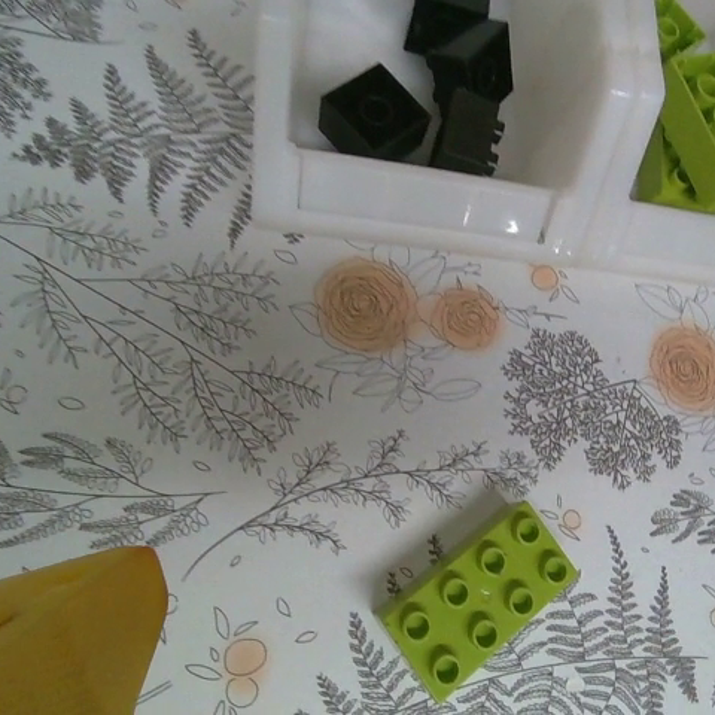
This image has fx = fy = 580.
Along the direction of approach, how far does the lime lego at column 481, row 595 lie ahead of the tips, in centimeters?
6.8
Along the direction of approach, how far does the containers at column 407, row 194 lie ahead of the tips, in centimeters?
13.7
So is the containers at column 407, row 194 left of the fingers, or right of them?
left
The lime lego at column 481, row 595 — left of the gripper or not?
no
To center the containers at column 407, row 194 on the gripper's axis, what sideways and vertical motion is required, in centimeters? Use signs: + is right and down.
(-1.4, -3.5)
